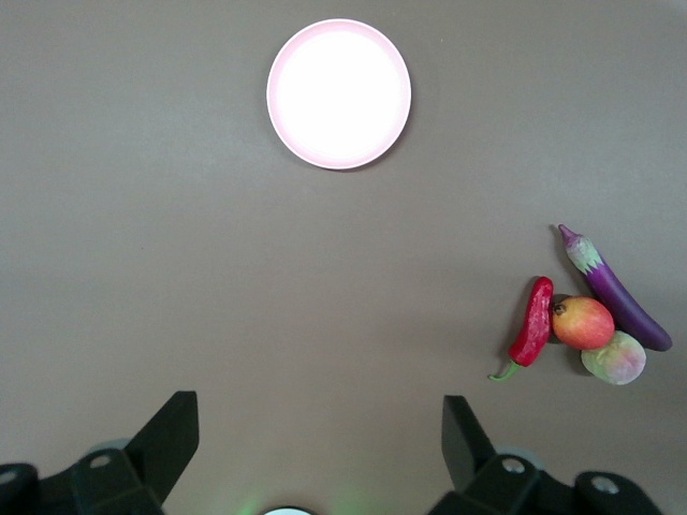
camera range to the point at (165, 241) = 24.8 inches.
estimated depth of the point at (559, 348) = 25.3 inches.
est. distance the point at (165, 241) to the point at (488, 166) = 19.4 inches.
